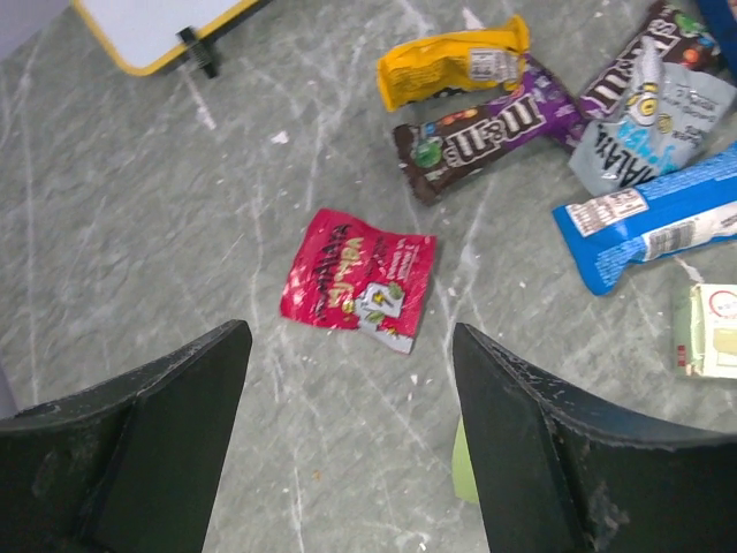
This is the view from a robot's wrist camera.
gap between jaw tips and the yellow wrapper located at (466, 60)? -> roughly 24.4 cm
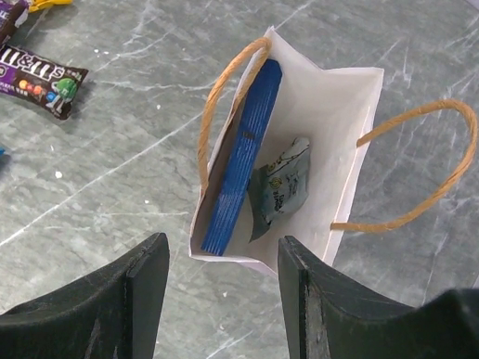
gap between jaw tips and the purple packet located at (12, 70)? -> roughly 34.7 cm
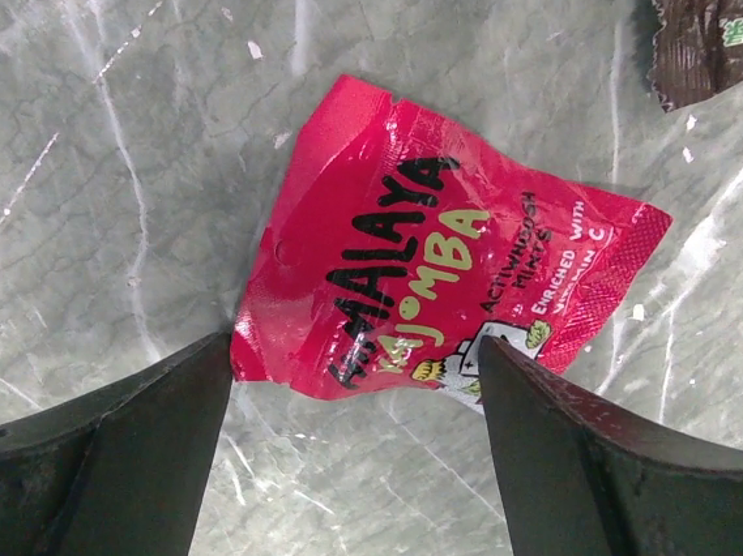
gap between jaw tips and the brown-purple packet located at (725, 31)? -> roughly 11.4 cm
